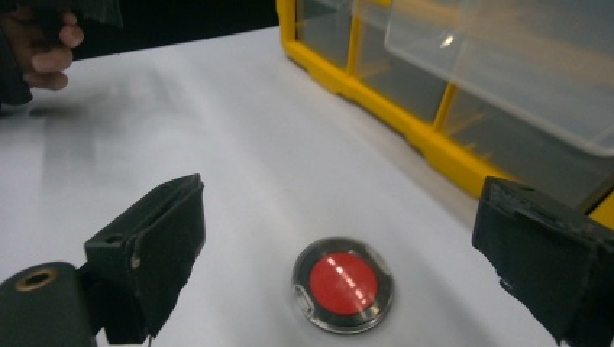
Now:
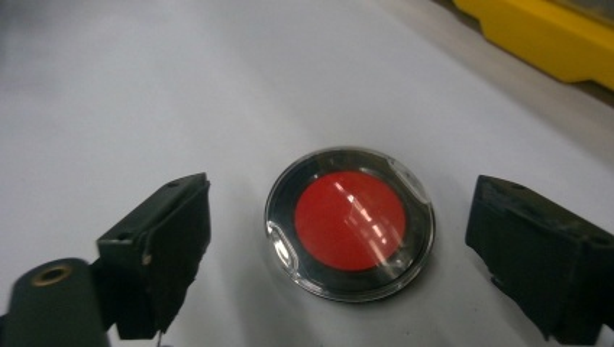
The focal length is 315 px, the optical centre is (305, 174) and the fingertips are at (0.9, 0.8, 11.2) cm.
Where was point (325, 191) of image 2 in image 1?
[328, 264]
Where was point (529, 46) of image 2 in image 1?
[452, 173]
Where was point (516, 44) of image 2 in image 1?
[445, 170]
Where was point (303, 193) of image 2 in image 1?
[315, 265]
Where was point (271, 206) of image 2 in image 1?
[296, 273]
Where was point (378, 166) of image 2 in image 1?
[360, 250]
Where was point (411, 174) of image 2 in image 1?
[380, 256]
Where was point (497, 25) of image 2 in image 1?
[433, 157]
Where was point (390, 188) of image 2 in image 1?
[366, 264]
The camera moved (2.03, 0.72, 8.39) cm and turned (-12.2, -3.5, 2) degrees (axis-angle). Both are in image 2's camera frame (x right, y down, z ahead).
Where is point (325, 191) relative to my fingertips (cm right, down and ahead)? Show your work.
Match in image 1: (328, 264)
Lens distortion: small
Corrected for the turn = (328, 264) rotated by (12.2, 3.5, -2) degrees = (348, 194)
Disparity in x = 348 - 325 = 23 px
Pixels from centre = 348 - 305 = 43 px
Depth = (focal length * move right - pixels from centre * move ahead) / disparity = (315 * 2.03 - 43 * 8.39) / 23 = (639.45 - 360.77) / 23 = 278.68 / 23 = 12.1 cm
Right of the camera = (x - centre x) * depth / focal length = (325 - 305) * 12.1 / 315 = 0.8 cm
Down from the camera = (y - centre y) * depth / focal length = (191 - 174) * 12.1 / 315 = 0.7 cm
Offset = (right, down, depth) - fingertips = (0.8, 0.7, 12.1) - (0.9, 0.8, 11.2) = (-0.1, -0.1, 0.9) cm
If I closed now, would that point be between the fingertips? maybe
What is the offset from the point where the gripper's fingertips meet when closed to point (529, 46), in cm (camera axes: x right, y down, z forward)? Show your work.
Match in image 1: (452, 173)
Lens distortion: small
Corrected for the turn = (452, 173) rotated by (12.2, 3.5, -2) degrees = (479, 98)
Disparity in y = 98 - 46 = 52 px
Pixels from centre = 98 - 174 = -76 px
Depth = (focal length * move down - pixels from centre * move ahead) / disparity = (315 * 0.72 - (-76) * 8.39) / 52 = (226.8 - (-637.64)) / 52 = 864.44 / 52 = 16.6 cm
Right of the camera = (x - centre x) * depth / focal length = (529 - 305) * 16.6 / 315 = 11.8 cm
Down from the camera = (y - centre y) * depth / focal length = (46 - 174) * 16.6 / 315 = -6.7 cm
Offset = (right, down, depth) - fingertips = (11.8, -6.7, 16.6) - (0.9, 0.8, 11.2) = (10.9, -7.5, 5.4) cm
If I closed now, would that point be between the fingertips? no
